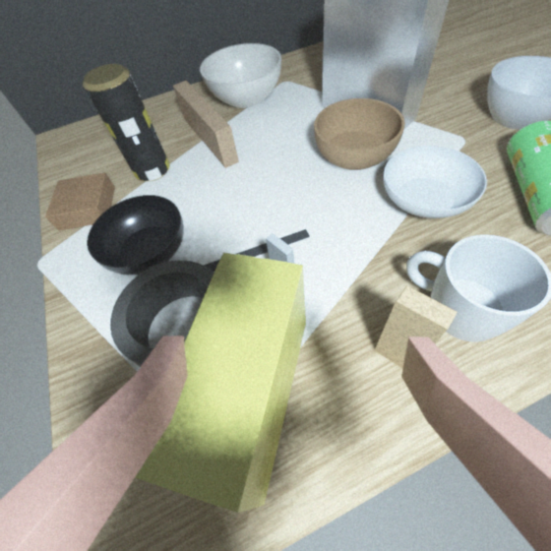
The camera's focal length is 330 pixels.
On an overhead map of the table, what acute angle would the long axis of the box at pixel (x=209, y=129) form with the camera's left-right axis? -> 59°.
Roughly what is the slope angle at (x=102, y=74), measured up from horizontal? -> 0°.
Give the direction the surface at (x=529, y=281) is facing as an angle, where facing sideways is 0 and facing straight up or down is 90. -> 2°.
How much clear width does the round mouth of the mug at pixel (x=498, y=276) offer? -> 7.0 centimetres.
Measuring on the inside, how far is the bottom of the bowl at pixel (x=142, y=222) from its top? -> 3.4 centimetres.
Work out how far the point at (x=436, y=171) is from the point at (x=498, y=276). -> 16.4 centimetres.
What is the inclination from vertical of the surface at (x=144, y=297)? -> 0°.
